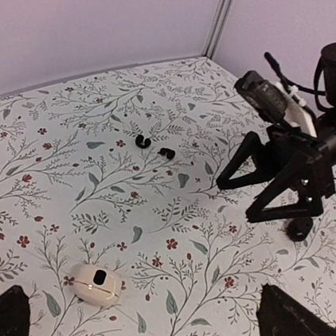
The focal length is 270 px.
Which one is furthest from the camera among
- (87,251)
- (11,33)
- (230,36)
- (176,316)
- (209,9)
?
(230,36)

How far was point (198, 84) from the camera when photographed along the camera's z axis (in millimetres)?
691

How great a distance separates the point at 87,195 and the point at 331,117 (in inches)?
13.21

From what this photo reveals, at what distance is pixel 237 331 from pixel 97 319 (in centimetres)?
17.5

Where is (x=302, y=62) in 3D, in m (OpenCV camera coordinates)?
(0.387, -0.296, 0.673)

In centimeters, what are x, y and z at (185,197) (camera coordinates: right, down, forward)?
(2.7, 4.5, 42.4)

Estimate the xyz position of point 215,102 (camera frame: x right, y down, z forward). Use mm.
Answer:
(120, -161, 650)

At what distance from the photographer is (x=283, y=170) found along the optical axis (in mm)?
236

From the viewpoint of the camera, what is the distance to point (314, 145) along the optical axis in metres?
0.238

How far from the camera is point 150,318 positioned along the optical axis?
0.938 ft

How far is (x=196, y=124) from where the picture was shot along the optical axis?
562mm

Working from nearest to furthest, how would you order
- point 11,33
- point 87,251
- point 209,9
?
point 87,251 → point 11,33 → point 209,9

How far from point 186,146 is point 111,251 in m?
0.251

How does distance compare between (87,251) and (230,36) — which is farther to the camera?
(230,36)

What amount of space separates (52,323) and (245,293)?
0.250m

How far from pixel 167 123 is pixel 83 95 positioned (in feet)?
0.616

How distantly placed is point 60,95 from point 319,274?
1.954 ft

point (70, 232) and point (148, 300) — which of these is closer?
point (148, 300)

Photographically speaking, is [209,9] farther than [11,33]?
Yes

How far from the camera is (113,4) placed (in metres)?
0.534

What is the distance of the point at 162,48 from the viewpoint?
73.7cm

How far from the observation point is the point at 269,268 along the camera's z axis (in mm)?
371

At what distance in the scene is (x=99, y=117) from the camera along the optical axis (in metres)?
0.498
